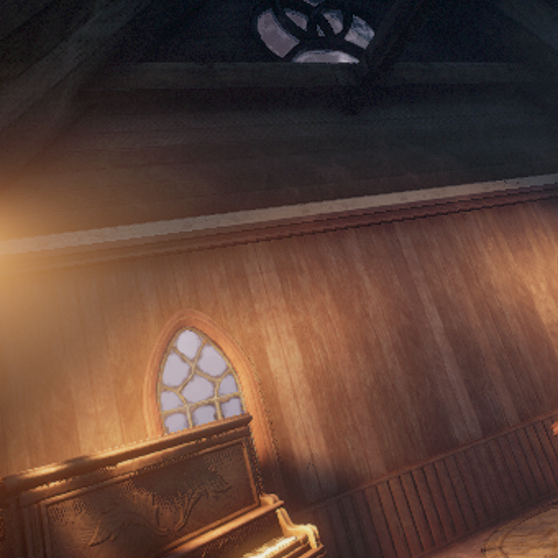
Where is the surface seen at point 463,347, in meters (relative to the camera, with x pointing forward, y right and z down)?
(6.71, 2.37, 0.85)

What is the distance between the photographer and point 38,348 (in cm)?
521

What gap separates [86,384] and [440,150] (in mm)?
5839

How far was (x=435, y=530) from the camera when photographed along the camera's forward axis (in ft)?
19.0

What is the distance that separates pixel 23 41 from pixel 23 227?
2.00 m

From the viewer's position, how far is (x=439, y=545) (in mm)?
5754

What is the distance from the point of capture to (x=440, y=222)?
7.27m

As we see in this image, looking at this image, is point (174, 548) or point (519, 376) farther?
point (519, 376)

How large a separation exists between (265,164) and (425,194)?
231 centimetres

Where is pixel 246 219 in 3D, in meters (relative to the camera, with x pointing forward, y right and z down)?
(6.25, -0.37, -0.73)

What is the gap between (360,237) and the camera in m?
6.77

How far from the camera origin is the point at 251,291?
6071 mm

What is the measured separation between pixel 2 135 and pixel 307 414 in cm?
412

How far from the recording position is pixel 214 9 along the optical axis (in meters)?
7.32

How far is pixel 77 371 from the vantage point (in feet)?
17.2

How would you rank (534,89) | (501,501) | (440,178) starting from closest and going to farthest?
(501,501) → (440,178) → (534,89)

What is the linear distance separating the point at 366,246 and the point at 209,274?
2108mm

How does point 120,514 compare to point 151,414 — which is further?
point 151,414

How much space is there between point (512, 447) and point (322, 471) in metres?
2.49

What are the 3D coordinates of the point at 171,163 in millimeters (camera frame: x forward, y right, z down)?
(6328, -1291, -1418)

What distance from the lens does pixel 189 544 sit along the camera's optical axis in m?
3.68

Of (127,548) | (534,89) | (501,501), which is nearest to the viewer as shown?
(127,548)

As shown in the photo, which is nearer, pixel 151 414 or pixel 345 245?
pixel 151 414
